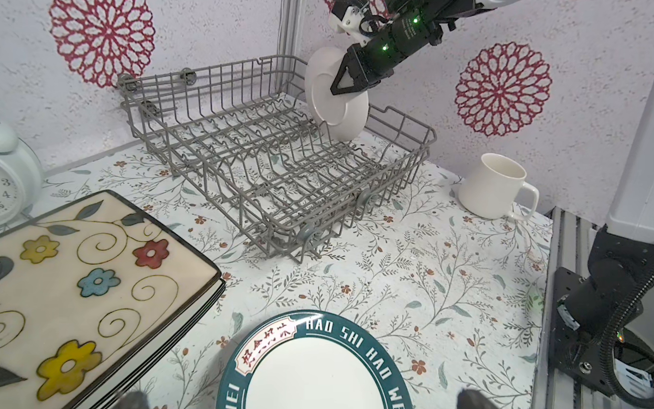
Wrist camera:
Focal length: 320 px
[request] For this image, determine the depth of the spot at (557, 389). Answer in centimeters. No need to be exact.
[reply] 39 centimeters, roughly.
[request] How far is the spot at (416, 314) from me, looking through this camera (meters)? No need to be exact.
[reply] I'd say 0.43 meters.
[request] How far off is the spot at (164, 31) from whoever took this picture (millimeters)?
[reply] Depth: 611 millimeters.
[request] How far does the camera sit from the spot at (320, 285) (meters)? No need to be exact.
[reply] 0.43 meters.
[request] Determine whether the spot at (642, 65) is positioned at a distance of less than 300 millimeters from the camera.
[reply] No.
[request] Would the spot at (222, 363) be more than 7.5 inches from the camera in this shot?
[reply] Yes.
